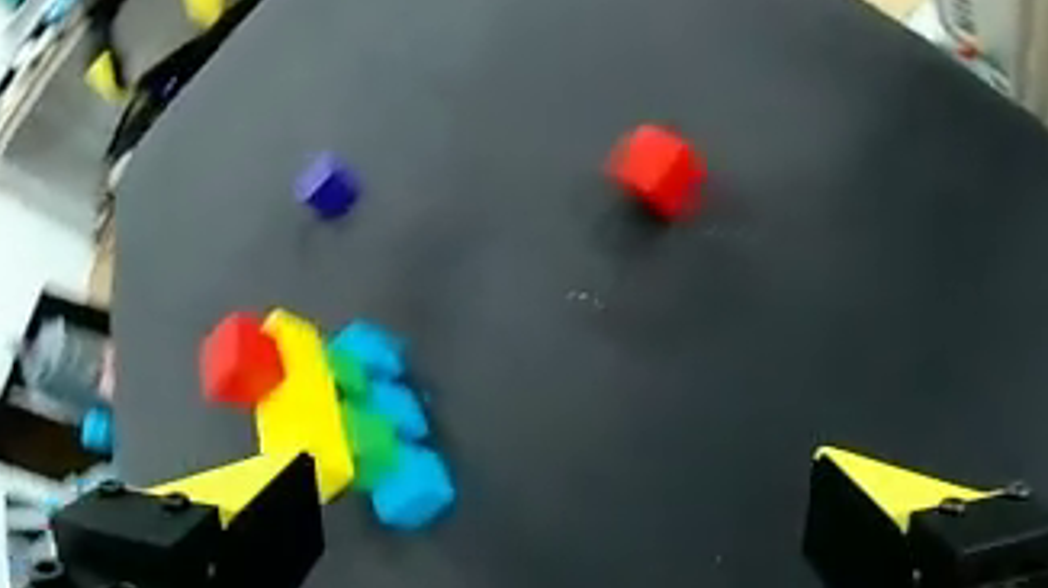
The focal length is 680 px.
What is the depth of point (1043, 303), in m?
0.227
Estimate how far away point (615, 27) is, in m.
0.427
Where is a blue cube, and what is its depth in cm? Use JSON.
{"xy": [416, 493], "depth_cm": 30.9}
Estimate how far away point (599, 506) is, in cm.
28.8
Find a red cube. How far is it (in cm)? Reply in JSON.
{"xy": [660, 165], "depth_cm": 32.1}
